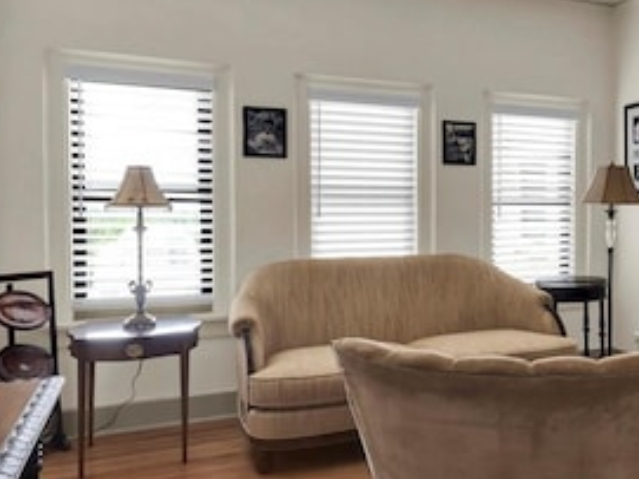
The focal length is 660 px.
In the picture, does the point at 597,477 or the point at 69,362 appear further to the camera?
the point at 69,362

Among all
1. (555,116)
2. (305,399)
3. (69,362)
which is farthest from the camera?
(555,116)

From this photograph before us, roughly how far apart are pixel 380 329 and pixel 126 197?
157 cm

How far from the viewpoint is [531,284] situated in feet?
14.4

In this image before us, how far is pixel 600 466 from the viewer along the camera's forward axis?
1212mm

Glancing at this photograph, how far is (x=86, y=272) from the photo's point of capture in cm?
401

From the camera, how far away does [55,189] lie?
3.93m

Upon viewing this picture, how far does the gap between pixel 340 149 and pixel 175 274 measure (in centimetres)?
124

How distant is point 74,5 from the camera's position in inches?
151

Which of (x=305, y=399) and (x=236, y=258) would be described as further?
(x=236, y=258)

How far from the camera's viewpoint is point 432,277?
13.6ft

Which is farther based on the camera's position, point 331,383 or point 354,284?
point 354,284

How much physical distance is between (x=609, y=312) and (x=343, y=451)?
249 cm

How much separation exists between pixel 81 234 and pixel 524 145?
2.92 m

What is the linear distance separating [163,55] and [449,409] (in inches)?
126

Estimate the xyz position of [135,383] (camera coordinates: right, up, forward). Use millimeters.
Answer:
(-968, -796, 4007)

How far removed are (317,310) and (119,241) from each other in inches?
46.0

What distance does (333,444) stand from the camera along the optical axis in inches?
135

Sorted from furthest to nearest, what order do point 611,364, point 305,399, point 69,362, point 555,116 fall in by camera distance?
point 555,116, point 69,362, point 305,399, point 611,364

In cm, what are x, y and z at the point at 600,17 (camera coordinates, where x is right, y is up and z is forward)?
(215, 170, 468)

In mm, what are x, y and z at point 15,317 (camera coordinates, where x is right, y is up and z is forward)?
(-1418, -371, 3611)

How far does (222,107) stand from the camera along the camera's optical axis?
4084 millimetres

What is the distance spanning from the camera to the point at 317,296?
3953 mm
